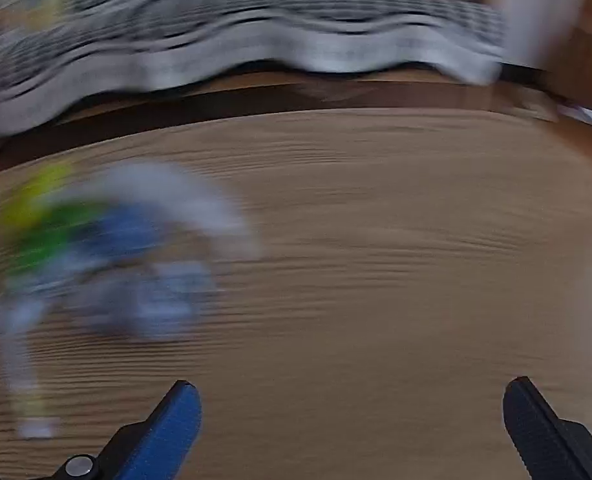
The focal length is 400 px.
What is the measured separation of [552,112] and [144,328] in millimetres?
1994

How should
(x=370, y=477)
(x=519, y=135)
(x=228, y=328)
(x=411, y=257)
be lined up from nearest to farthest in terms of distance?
(x=370, y=477) < (x=228, y=328) < (x=411, y=257) < (x=519, y=135)

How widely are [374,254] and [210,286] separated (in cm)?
11.3

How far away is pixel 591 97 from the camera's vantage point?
1.563 m

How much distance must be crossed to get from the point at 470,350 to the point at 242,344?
135 millimetres

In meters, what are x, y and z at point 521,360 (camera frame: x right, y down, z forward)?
(0.135, 0.072, 0.204)

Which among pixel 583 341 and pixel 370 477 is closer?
pixel 370 477

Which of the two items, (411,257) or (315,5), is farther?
(315,5)

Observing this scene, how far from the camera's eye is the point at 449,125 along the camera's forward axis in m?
0.417

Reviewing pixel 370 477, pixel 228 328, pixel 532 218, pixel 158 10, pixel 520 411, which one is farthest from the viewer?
pixel 158 10

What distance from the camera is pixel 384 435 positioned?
0.179 meters

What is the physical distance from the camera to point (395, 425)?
7.18 inches

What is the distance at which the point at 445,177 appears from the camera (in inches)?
13.43

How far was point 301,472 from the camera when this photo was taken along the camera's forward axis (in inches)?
6.59

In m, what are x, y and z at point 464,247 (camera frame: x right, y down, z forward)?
(0.124, 0.004, 0.276)

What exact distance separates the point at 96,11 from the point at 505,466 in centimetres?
150.2

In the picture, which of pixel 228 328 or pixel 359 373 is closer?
pixel 359 373

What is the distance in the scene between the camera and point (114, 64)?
2.655ft

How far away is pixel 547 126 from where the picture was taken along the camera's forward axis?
143.8cm

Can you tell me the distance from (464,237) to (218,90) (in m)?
0.809

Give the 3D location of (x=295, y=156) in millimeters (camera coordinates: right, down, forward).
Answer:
(-1, -77, 363)

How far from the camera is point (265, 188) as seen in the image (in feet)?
1.074

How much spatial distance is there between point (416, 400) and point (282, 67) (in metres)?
0.869
